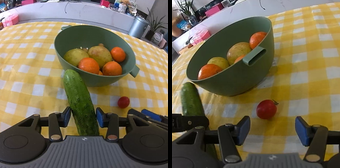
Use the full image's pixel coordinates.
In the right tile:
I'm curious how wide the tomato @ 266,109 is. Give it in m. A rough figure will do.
0.03 m
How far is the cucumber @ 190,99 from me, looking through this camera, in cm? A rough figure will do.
19 cm
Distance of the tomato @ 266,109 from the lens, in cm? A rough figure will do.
19 cm
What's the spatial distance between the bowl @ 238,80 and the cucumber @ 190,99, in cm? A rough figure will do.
9 cm
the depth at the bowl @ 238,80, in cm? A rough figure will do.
21 cm
